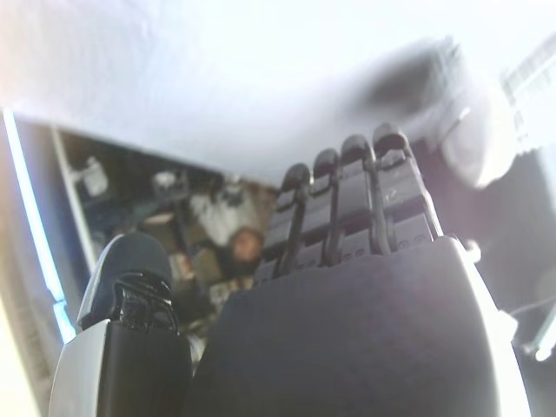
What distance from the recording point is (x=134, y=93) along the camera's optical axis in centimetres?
25.3

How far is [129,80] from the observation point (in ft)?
0.78

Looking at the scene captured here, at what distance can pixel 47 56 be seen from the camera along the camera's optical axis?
18.7cm

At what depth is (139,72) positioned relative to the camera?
232 mm

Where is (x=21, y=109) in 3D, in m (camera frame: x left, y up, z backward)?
(0.222, 0.090, -0.223)

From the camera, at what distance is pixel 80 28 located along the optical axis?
0.578 feet

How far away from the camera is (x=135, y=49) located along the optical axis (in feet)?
0.68

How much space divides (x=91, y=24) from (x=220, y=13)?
8.3 cm

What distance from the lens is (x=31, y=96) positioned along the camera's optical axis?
0.21 metres

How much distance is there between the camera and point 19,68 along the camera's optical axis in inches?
7.39

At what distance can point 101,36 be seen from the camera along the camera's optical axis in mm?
187

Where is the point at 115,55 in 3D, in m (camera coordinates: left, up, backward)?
(0.133, 0.122, -0.207)

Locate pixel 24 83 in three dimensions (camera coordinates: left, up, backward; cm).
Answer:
(19.8, 10.0, -20.1)
